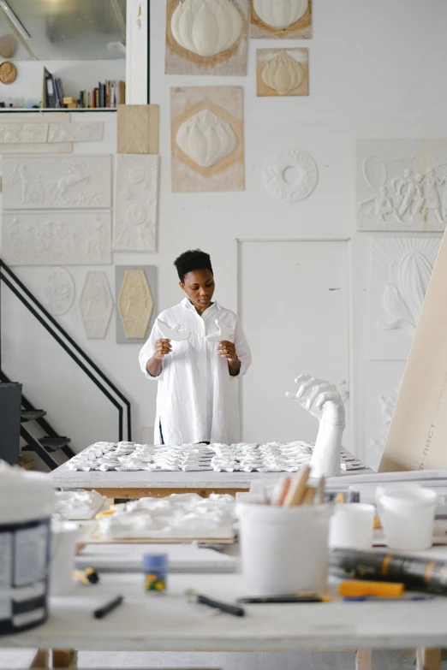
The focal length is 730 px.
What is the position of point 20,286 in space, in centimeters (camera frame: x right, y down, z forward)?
(-172, -41, 616)

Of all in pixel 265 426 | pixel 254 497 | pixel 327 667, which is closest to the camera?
pixel 254 497

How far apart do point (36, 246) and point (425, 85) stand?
357 centimetres

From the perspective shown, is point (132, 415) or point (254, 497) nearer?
point (254, 497)

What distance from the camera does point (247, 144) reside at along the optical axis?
20.2ft

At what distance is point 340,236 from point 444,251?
11.9 feet

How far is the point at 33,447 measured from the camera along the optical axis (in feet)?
18.9

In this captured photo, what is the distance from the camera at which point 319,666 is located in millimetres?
2773

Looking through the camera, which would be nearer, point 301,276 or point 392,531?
point 392,531

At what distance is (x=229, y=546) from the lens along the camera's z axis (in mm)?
1523

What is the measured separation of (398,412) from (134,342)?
376 centimetres

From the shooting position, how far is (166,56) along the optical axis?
6.16 metres

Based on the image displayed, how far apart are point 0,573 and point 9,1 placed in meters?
6.91

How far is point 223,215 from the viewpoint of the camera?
6.15 meters

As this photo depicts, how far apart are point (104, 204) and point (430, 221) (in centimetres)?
276

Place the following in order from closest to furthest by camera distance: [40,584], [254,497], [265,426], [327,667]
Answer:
1. [40,584]
2. [254,497]
3. [327,667]
4. [265,426]

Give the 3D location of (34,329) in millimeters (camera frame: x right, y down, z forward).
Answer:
(-1618, -51, 6254)

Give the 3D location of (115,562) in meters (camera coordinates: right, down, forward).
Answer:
(-0.20, 0.42, 1.36)

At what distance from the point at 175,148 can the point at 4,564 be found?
18.0 ft

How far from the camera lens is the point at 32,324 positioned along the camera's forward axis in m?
6.25

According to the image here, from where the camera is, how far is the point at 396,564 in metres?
1.24

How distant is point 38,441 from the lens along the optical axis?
5.86m
